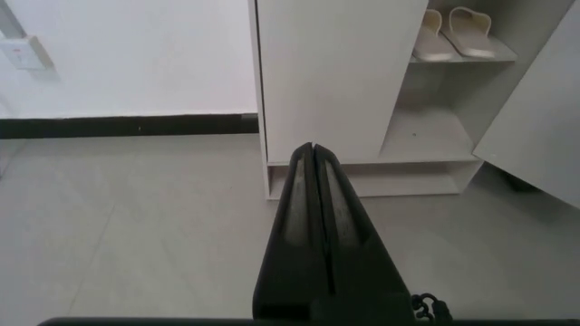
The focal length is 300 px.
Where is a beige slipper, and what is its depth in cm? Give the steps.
Location: (466, 27)
Edge pixels: (441, 28), (487, 34)
Span in the image = √((487 - 441)² + (34 - 28)²) = 46 px
Physical span ≈ 10.4 cm
Distance from the camera = focal length × physical span / span in the image = 300 × 10.4 / 46 = 67.8 cm
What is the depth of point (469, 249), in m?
0.789
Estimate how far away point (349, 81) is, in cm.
58.3
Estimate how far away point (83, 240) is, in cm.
79.3
